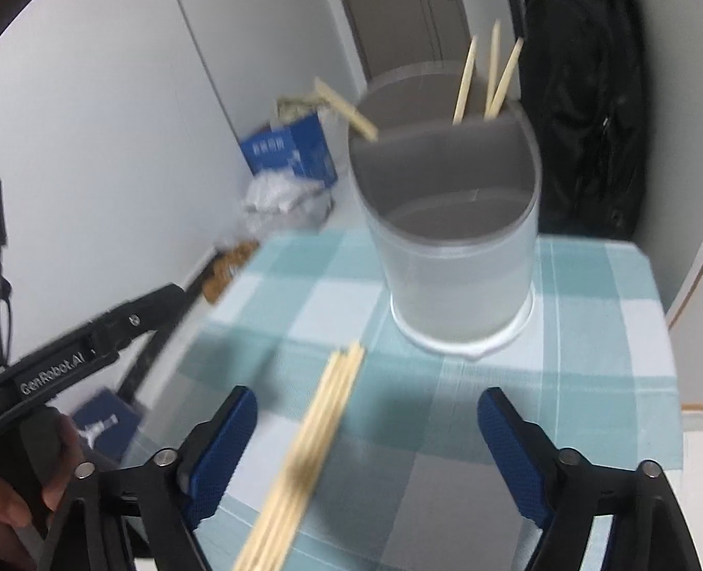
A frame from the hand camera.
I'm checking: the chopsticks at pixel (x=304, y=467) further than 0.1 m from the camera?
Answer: Yes.
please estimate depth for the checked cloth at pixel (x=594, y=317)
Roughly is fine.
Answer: Roughly 0.20 m from the viewpoint.
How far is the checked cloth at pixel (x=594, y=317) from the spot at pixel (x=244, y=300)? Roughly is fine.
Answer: Straight line: 0.34 m.
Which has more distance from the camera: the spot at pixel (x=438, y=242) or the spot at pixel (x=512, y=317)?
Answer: I think the spot at pixel (x=512, y=317).
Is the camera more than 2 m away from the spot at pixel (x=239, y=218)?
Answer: No.
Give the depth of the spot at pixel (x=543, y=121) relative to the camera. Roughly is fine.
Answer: The camera is 0.31 m from the spot at pixel (x=543, y=121).
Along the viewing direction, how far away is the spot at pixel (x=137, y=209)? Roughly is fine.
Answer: Looks like 0.89 m.
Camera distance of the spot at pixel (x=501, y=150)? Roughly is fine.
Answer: Close to 0.17 m.
